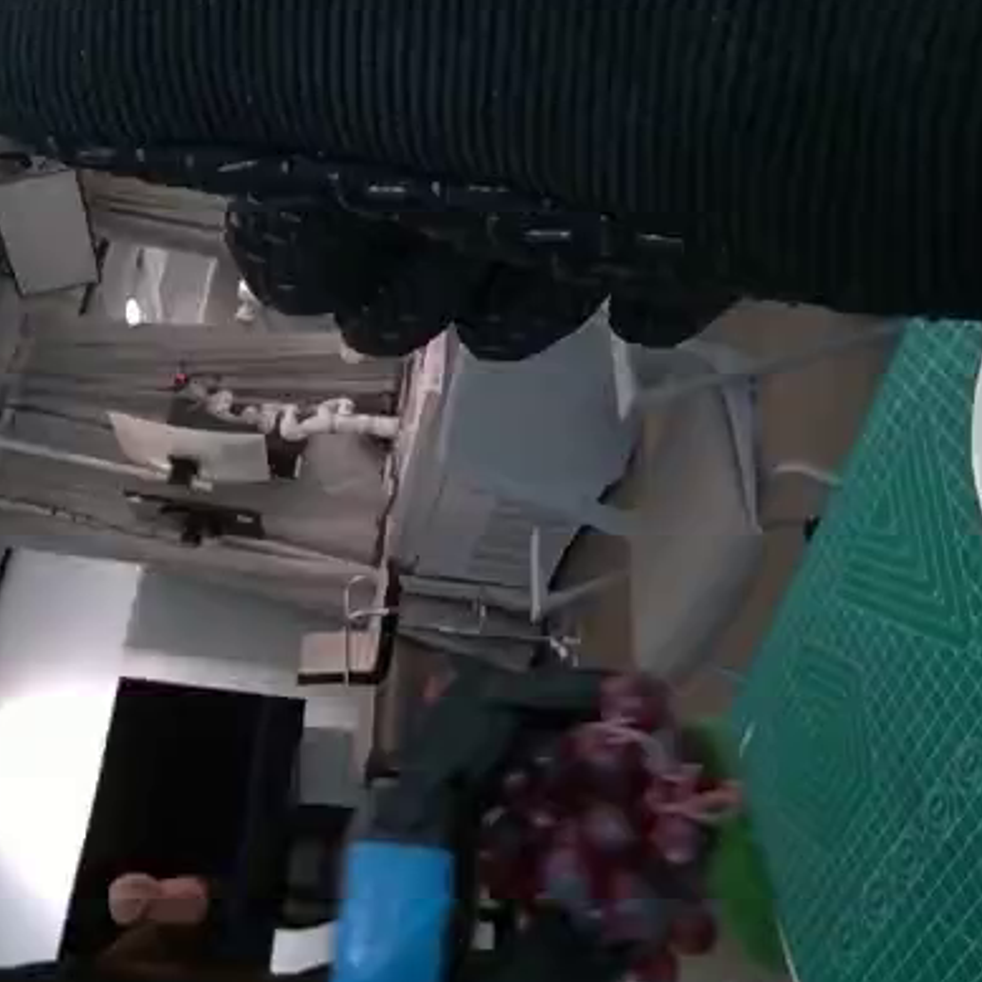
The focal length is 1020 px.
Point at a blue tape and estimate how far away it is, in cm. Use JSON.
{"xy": [390, 958], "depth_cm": 26.1}
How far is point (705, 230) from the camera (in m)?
0.074
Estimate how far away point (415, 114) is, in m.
0.078
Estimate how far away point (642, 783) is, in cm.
27.6
